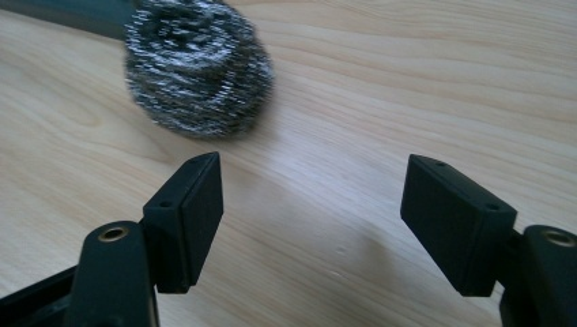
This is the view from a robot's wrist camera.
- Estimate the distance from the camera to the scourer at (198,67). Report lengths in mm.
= 108
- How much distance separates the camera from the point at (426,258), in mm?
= 116
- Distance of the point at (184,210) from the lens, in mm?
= 65
